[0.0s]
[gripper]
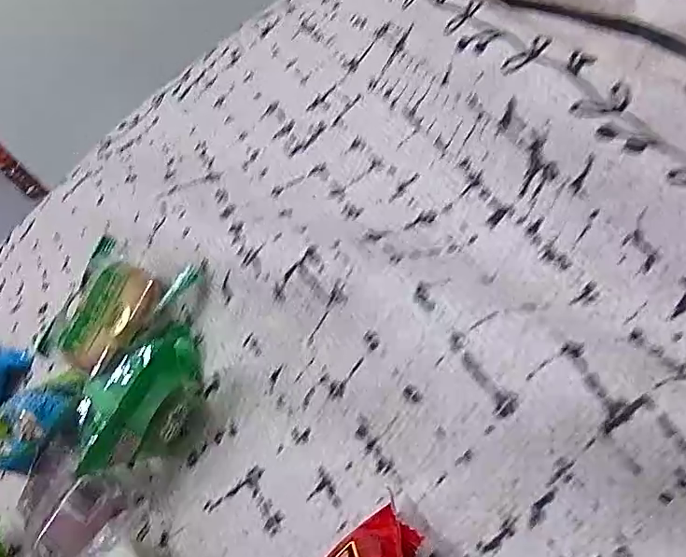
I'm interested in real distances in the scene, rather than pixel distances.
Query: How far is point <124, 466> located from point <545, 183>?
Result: About 15.8 cm.
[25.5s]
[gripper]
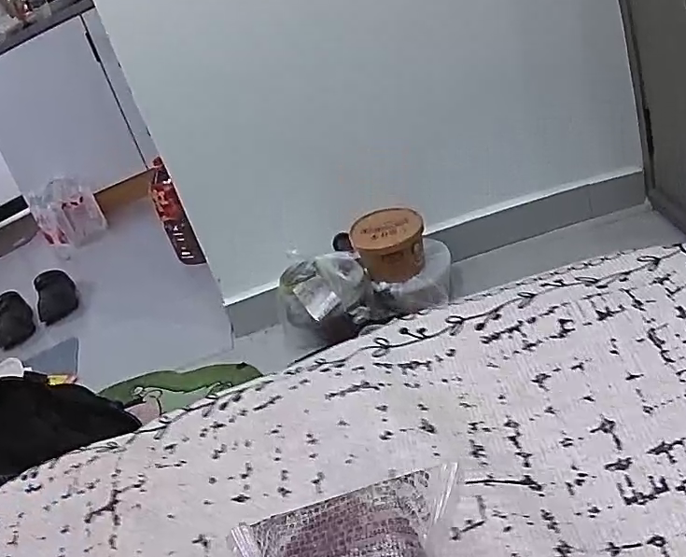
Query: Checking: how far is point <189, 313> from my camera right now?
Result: About 158.6 cm.
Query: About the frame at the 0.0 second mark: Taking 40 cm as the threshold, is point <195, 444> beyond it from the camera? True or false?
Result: False.
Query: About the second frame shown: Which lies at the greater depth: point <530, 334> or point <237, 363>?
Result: Point <237, 363>.
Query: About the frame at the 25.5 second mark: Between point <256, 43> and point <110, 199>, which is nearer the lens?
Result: Point <256, 43>.
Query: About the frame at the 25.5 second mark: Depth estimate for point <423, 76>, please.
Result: About 127.2 cm.
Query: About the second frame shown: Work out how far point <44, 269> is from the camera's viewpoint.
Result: About 224.9 cm.
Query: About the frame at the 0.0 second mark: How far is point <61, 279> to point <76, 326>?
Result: About 9.1 cm.
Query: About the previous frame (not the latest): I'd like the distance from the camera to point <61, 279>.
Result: About 35.5 cm.
